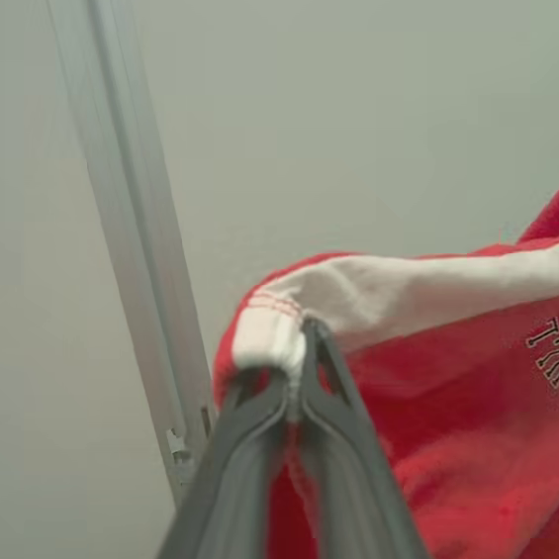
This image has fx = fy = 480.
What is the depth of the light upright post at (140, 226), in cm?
42.9
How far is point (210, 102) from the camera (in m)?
0.45
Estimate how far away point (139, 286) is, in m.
0.42
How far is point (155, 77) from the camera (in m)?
0.42
